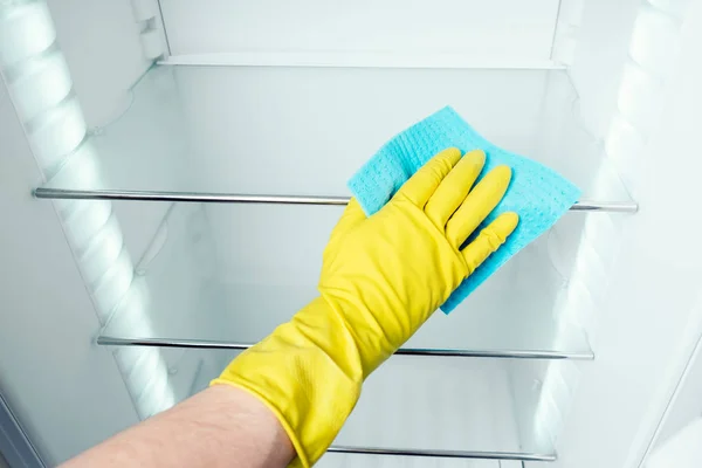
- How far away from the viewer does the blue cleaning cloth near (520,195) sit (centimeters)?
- 64.0 centimeters
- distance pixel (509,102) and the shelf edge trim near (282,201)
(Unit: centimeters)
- 31.5 centimeters
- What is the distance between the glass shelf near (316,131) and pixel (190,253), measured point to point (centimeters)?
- 19.1 centimeters
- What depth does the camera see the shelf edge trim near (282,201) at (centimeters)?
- 64.0 centimeters
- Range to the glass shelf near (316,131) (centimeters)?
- 86.1 centimeters
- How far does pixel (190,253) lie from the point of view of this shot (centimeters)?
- 91.3 centimeters
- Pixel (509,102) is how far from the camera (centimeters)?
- 85.1 centimeters
